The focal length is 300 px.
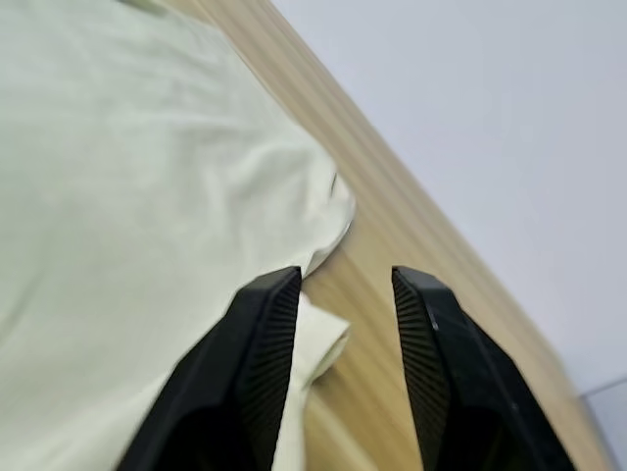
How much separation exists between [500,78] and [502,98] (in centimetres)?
3.1

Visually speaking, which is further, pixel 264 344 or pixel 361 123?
pixel 361 123

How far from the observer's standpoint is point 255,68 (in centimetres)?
40.7

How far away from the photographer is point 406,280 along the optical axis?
0.082m

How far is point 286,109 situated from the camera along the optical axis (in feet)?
1.297

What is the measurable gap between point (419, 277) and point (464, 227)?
1.882ft

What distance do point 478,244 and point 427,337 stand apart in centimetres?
60.5

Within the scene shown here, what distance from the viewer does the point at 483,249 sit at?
0.591 m

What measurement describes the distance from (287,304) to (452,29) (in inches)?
24.06

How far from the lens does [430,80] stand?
1.766 feet

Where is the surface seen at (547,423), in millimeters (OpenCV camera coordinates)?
(40, 30, 52)

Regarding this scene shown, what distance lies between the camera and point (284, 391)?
3.08 inches

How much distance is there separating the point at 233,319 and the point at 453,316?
0.159ft

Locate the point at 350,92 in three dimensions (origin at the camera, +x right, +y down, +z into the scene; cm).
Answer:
(6.3, -31.9, 59.5)

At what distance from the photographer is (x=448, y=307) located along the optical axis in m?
0.068

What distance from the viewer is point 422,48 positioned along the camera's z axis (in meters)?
0.525

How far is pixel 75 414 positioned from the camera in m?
0.132

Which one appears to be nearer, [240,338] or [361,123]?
[240,338]

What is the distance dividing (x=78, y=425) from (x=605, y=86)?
2.283 feet

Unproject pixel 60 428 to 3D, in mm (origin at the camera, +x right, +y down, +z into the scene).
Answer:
(-112, 76, 127)
